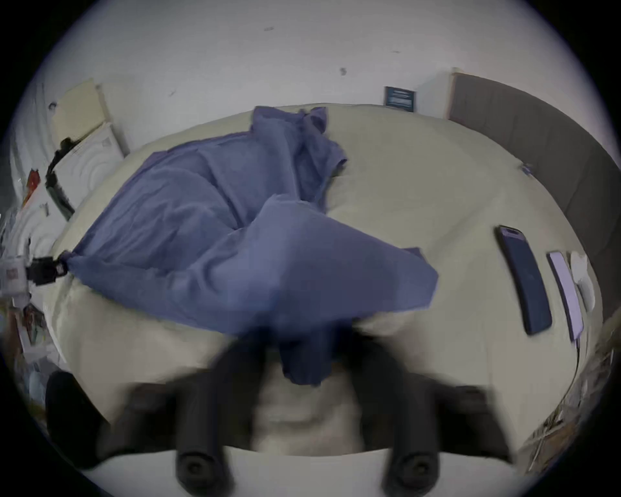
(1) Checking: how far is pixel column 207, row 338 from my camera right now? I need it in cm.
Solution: 11.3 centimeters.
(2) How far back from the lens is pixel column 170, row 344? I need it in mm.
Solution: 109 millimeters.
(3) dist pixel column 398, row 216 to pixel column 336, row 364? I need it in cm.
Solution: 15.2 centimeters.
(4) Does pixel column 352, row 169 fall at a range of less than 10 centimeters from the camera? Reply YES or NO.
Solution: NO.
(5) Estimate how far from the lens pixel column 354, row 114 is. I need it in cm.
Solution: 49.4 centimeters.
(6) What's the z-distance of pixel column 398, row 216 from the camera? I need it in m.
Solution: 0.177 meters.
